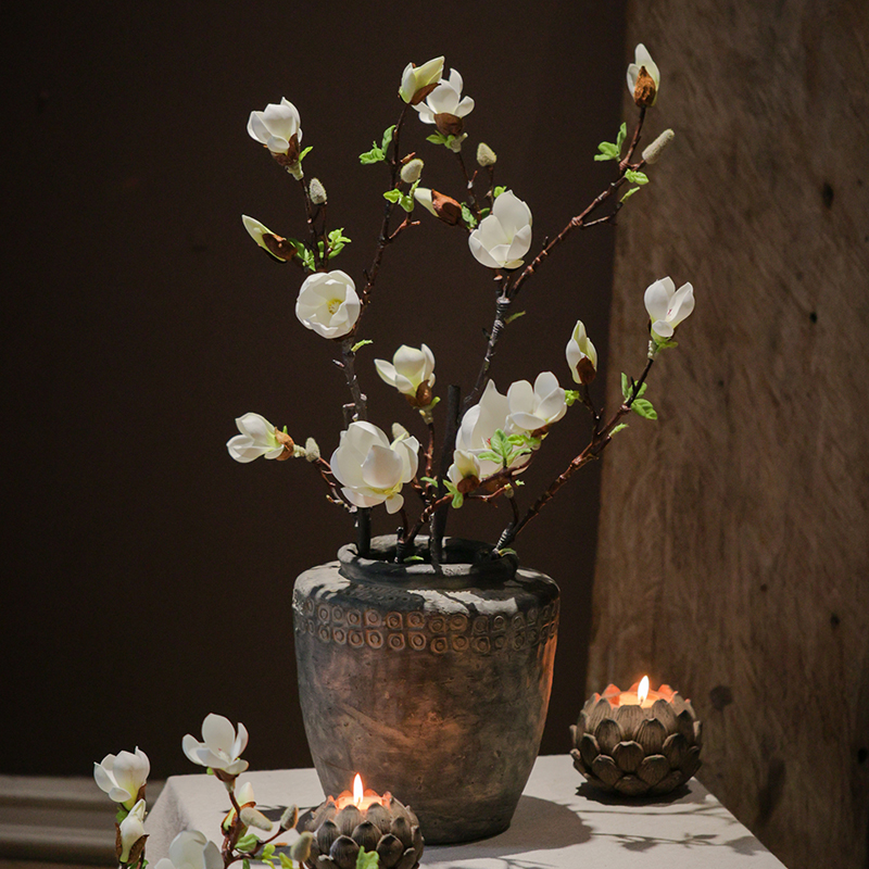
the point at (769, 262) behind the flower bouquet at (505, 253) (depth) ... 0.35 m
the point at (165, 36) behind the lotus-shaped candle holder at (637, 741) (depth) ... 0.24 m
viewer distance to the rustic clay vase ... 1.37 m
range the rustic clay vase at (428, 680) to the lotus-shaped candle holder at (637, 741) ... 0.25 m
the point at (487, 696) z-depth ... 1.39 m
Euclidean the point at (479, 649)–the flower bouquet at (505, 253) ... 0.33 m
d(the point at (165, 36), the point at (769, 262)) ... 0.69 m
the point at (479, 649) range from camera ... 1.38 m
